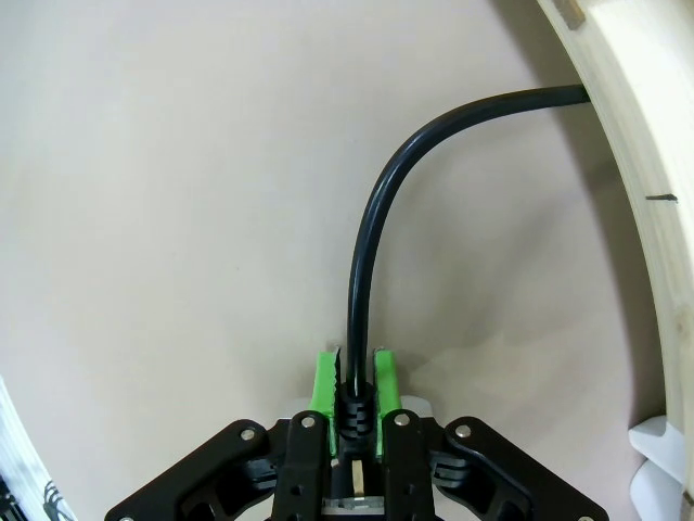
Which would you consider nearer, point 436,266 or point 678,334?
point 678,334

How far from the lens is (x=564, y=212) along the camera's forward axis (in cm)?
14.1

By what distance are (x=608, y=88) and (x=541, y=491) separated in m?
0.103

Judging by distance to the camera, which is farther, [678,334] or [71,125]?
[71,125]

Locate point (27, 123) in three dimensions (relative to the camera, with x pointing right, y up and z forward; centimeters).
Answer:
(-21.2, 9.7, 18.5)

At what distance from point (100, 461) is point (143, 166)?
19.5 centimetres

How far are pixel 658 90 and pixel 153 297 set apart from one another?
21.5 cm

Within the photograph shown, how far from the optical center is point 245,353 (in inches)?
6.82

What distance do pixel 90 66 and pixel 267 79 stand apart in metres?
0.120

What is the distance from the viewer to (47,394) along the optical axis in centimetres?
20.7

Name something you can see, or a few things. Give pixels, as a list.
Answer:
- cable (362, 250)

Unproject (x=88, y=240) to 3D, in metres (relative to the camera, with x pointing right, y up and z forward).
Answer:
(-0.142, 0.016, 0.183)

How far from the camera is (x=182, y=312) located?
17.6 cm

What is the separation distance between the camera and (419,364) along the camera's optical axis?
160 millimetres

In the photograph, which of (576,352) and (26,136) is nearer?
(576,352)

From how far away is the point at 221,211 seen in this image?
6.56 inches

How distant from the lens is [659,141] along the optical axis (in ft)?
0.237

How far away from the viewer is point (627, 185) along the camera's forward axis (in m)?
0.098
